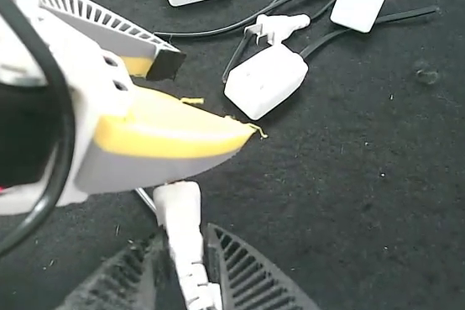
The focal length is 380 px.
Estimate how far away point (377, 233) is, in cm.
21.0
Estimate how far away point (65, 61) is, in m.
0.09
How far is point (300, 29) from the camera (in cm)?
27.5
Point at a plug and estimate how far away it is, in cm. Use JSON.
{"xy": [265, 80], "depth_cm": 22.4}
